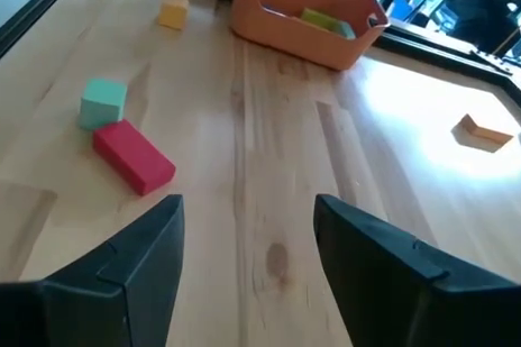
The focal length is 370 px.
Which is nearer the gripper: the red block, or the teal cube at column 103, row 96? The red block
